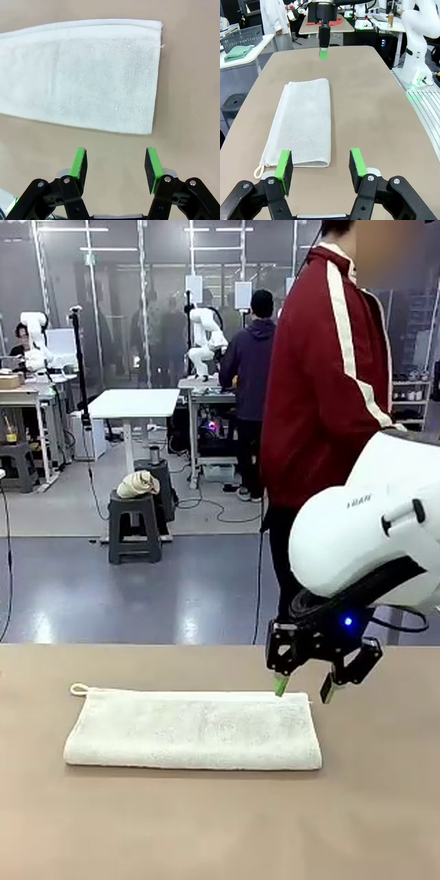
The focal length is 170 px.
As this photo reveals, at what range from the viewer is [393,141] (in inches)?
16.02

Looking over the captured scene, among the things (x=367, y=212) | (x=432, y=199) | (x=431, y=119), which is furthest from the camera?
(x=431, y=119)

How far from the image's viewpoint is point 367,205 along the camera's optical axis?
0.254 feet

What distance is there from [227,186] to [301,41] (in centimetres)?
386.2

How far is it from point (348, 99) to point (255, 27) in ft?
3.429

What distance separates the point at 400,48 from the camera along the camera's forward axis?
74.06 inches

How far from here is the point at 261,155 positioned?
1.275 ft

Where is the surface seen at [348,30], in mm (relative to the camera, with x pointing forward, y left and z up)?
(1618, -199, 834)

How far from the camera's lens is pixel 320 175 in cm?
34.7

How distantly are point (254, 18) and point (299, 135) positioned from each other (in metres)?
4.383

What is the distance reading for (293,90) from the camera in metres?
0.596

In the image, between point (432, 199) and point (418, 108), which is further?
point (418, 108)

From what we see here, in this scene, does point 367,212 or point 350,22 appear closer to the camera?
point 367,212

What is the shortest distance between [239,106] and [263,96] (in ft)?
2.918

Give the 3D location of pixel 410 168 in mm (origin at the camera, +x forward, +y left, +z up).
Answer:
(344, -192, -136)

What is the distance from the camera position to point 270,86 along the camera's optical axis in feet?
2.072

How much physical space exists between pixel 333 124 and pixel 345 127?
0.121 ft

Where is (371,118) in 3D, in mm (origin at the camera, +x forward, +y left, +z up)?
(477, -122, -23)

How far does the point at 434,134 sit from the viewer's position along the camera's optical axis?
58.7 cm

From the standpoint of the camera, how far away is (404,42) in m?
2.079

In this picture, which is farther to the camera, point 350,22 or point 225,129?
point 350,22

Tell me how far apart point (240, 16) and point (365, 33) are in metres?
3.625

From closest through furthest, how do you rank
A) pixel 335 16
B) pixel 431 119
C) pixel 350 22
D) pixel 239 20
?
pixel 335 16
pixel 431 119
pixel 350 22
pixel 239 20
